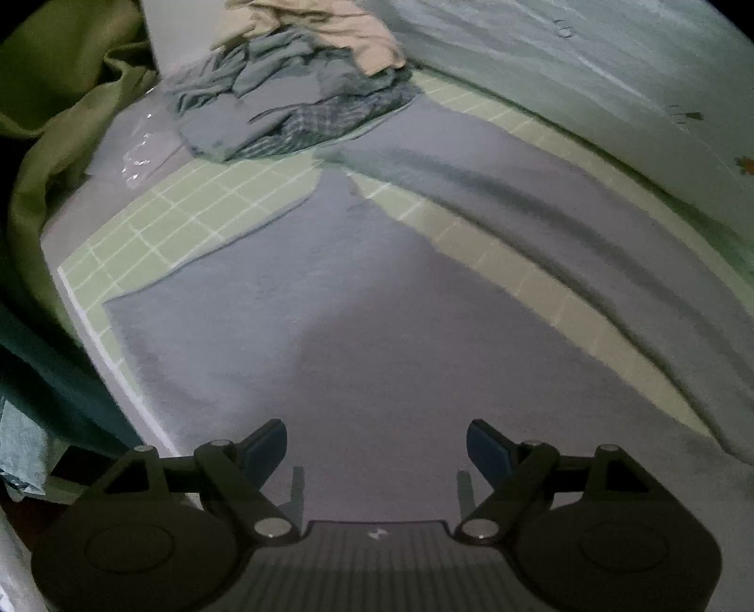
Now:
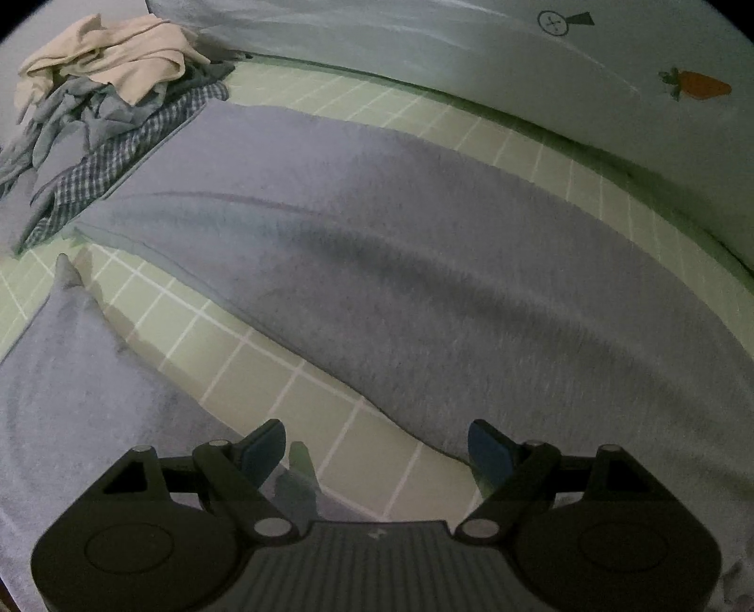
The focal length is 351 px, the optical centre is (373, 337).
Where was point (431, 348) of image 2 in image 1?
[629, 292]
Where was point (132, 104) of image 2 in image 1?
[368, 74]
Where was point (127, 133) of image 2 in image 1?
[355, 96]
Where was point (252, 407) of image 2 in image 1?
[549, 304]
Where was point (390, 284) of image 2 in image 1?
[602, 255]
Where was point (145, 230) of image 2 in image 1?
[414, 176]
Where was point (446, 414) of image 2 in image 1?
[643, 327]
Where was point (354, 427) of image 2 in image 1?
[604, 325]
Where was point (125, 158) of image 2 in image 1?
[360, 115]
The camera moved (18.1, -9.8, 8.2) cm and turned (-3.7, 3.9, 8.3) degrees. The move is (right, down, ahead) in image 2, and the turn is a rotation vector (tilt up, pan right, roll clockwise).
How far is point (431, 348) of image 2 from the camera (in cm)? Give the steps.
In image 1: (629, 292)
Lens distortion: too large to triangulate
Depth by eye ≈ 19.3 cm
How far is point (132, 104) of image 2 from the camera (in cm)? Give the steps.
In image 1: (368, 74)
Lens distortion: too large to triangulate
Depth by eye ≈ 24.4 cm
